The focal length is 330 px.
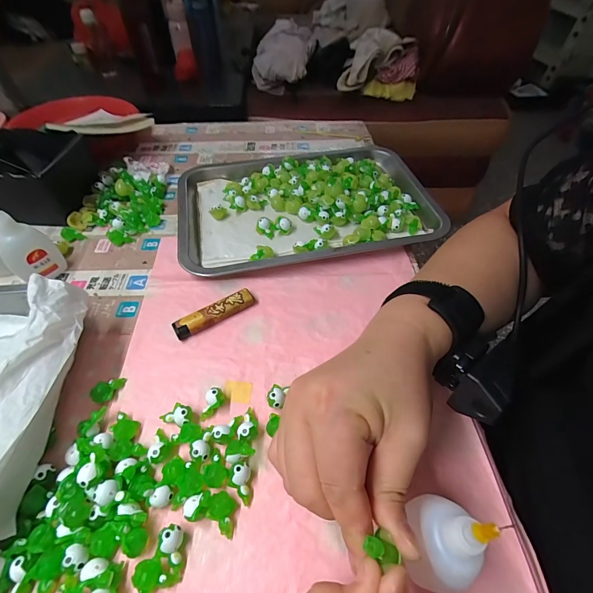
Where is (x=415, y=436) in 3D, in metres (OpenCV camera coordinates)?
(0.061, 0.072, 0.168)

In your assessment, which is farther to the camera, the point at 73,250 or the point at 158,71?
the point at 158,71

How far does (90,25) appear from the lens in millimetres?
974

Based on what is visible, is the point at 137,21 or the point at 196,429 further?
the point at 137,21

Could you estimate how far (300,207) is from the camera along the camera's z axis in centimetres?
41.3

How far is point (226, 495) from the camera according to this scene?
0.734ft

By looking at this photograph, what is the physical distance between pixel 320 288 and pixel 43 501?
0.906ft

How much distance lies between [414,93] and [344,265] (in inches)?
32.67

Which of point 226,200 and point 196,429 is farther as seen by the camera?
point 226,200

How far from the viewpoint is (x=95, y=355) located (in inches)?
11.72

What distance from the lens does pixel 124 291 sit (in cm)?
34.7

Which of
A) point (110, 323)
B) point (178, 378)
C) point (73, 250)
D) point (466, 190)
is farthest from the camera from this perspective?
point (466, 190)

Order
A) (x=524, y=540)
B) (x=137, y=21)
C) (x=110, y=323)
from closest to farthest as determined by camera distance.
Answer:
(x=524, y=540)
(x=110, y=323)
(x=137, y=21)

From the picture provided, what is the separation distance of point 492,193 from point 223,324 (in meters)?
1.717

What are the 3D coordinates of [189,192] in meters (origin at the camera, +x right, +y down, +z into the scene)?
(-0.140, -0.137, 0.432)

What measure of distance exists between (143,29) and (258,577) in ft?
3.968

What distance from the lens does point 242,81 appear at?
3.335 feet

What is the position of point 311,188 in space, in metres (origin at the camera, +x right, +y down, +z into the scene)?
(0.019, -0.137, 0.416)

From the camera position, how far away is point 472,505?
0.736ft

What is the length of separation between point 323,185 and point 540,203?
230 millimetres

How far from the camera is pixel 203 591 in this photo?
19.8cm

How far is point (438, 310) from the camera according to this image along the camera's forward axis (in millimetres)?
232

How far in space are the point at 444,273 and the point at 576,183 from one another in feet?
0.359
